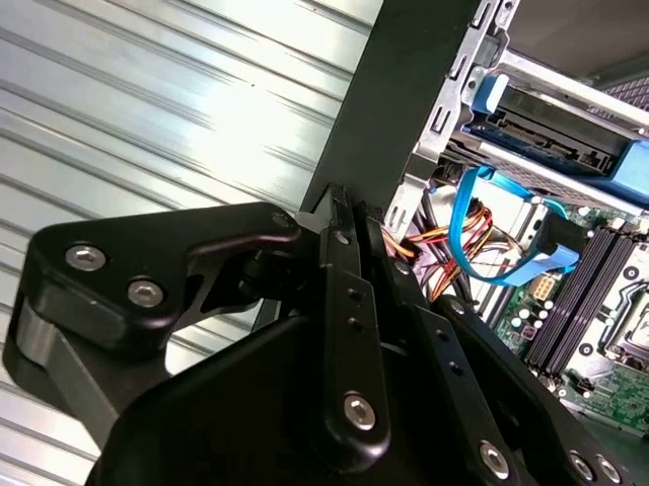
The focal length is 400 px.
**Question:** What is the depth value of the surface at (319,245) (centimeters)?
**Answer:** 11.8 centimeters from the camera.

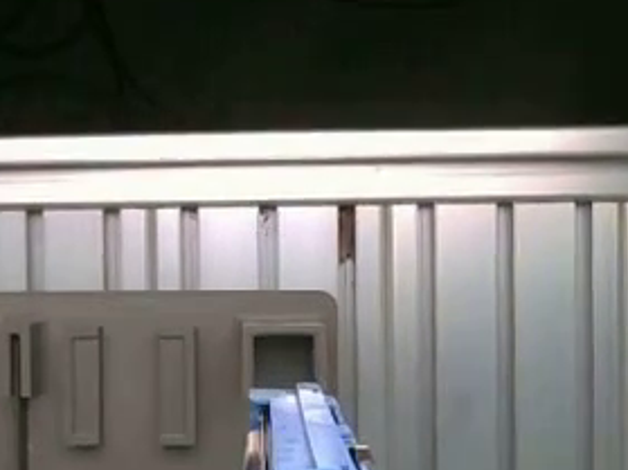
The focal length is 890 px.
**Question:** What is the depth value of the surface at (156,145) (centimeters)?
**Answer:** 44.8 centimeters from the camera.

